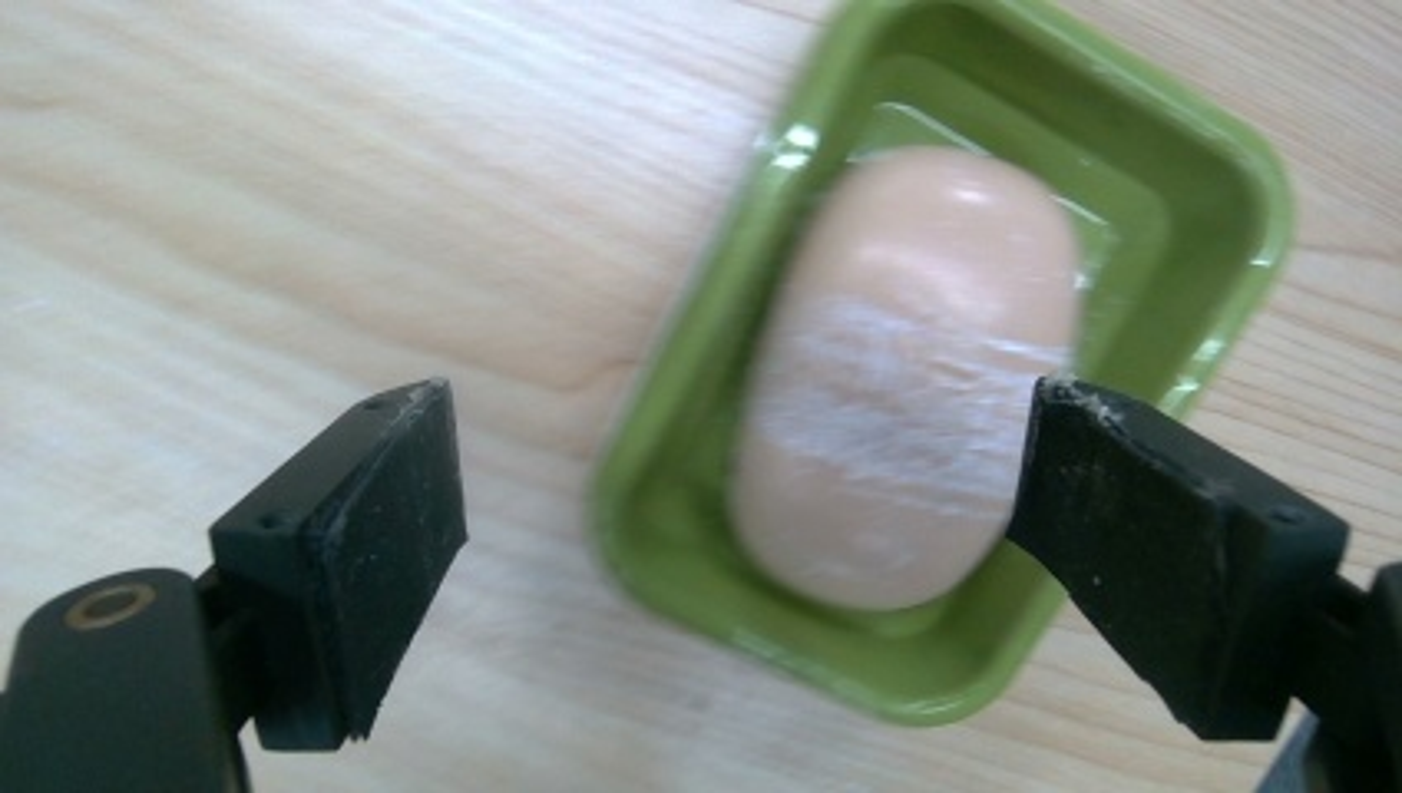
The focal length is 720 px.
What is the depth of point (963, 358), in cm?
11.8
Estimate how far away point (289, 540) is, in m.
0.06
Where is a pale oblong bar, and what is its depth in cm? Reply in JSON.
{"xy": [910, 361], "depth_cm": 11.9}
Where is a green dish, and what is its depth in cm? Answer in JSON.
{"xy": [1235, 176], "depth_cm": 12.9}
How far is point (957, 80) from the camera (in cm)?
14.4
